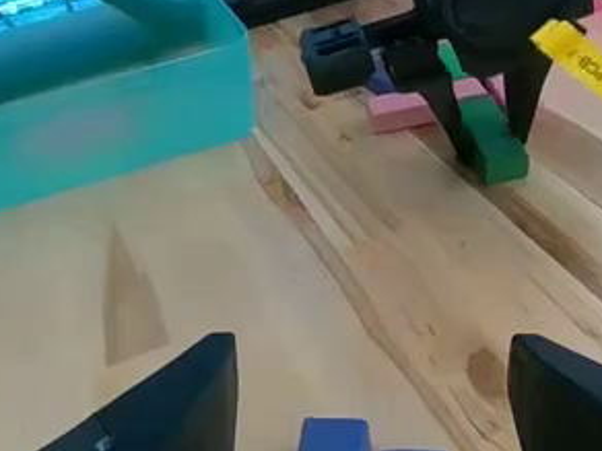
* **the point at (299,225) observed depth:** 37.1 centimeters
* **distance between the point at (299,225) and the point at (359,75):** 8.7 centimeters
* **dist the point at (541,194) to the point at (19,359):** 27.8 centimeters
